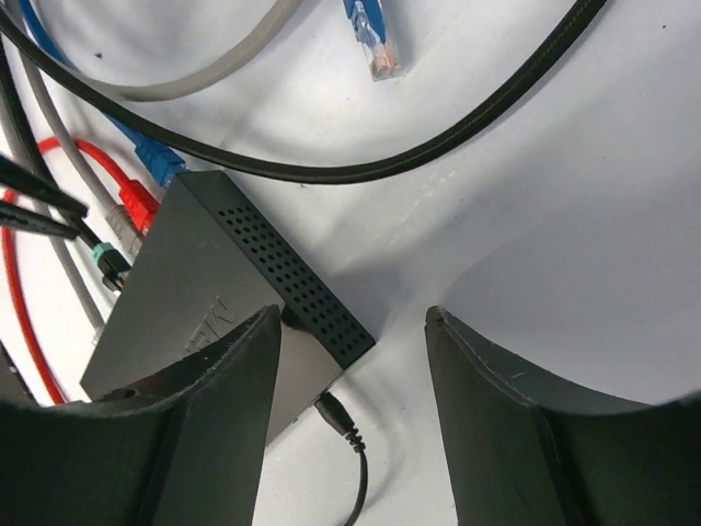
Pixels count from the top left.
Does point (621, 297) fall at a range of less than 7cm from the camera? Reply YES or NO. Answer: NO
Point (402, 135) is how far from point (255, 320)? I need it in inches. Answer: About 3.0in
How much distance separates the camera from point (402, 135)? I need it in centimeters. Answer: About 14.3cm
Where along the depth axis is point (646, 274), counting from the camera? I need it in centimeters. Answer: About 11.8cm
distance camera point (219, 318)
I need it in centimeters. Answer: About 17.3cm
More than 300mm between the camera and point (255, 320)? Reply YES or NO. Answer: NO
